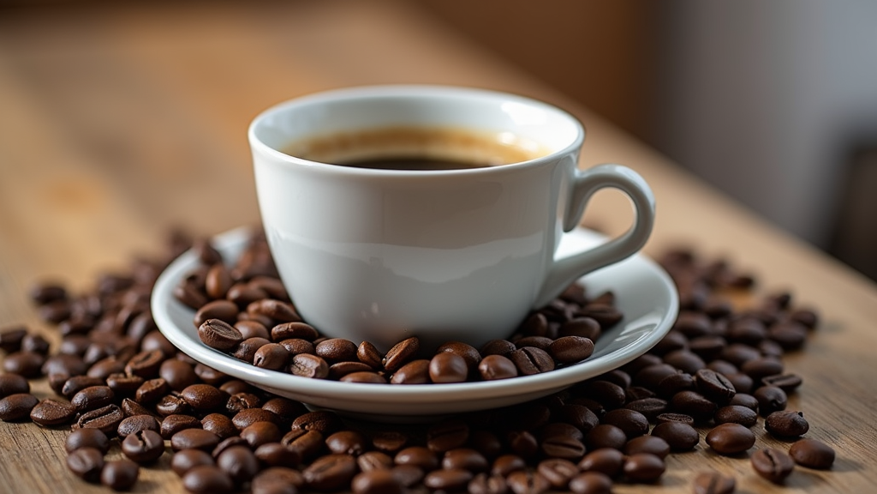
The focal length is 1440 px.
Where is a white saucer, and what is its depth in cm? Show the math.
Location: (441, 400)
Endpoints: (178, 347), (669, 325)
Apparent size = √((669 − 178)² + (347 − 325)²) = 491 px
Actual size ≈ 12.4 cm
Depth = focal length × actual size / apparent size = 1440 × 12.4 / 491 = 36.4 cm
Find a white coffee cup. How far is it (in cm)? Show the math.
Location: (428, 215)
Endpoints: (259, 208), (653, 222)
Apparent size = √((653 − 259)² + (222 − 208)²) = 394 px
Actual size ≈ 10.3 cm
Depth = focal length × actual size / apparent size = 1440 × 10.3 / 394 = 37.6 cm
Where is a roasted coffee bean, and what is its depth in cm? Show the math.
Location: (730, 438)
Endpoints: (706, 438), (754, 437)
Apparent size = √((754 − 706)² + (438 − 437)²) = 48 px
Actual size ≈ 1.2 cm
Depth = focal length × actual size / apparent size = 1440 × 1.2 / 48 = 36.0 cm
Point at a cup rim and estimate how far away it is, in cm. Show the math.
Location: (410, 93)
Endpoints: (250, 127), (584, 129)
Apparent size = √((584 − 250)² + (129 − 127)²) = 334 px
Actual size ≈ 9.7 cm
Depth = focal length × actual size / apparent size = 1440 × 9.7 / 334 = 41.8 cm
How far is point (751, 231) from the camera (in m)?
0.541
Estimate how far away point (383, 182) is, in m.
0.356
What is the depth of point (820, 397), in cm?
39.9
